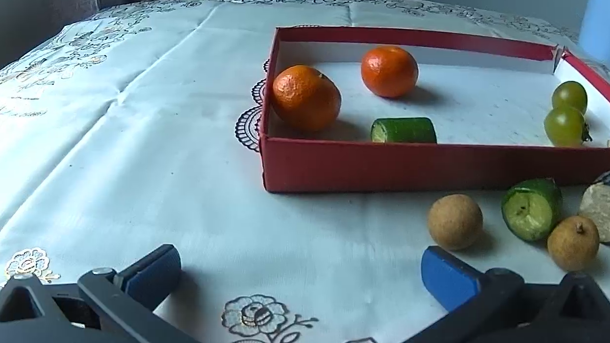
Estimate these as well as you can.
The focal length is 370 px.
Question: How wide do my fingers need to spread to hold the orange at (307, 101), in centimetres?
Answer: Looks like 4.5 centimetres.

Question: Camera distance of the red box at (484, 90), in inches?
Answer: The depth is 11.7 inches.

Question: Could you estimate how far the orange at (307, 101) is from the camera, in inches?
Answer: Its depth is about 8.4 inches.

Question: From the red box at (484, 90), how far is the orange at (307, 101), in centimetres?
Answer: About 18.3 centimetres.

